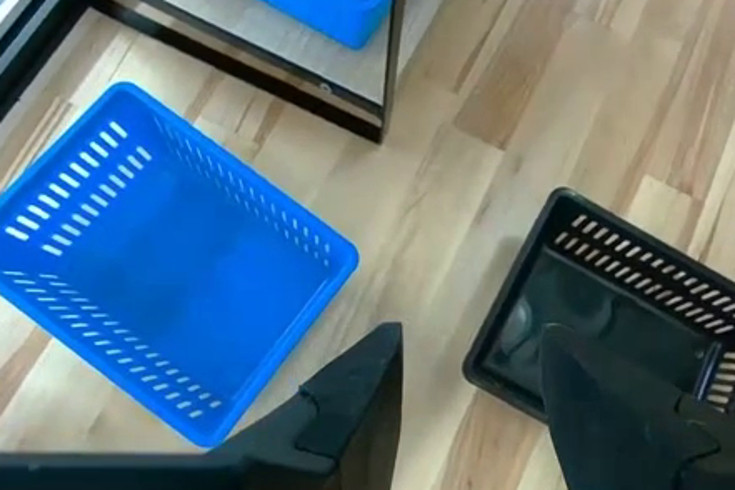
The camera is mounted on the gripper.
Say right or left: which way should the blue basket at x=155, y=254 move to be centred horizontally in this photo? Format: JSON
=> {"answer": "right"}
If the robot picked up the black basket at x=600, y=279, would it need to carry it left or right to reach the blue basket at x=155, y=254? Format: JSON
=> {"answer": "left"}
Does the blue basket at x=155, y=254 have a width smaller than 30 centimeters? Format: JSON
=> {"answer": true}
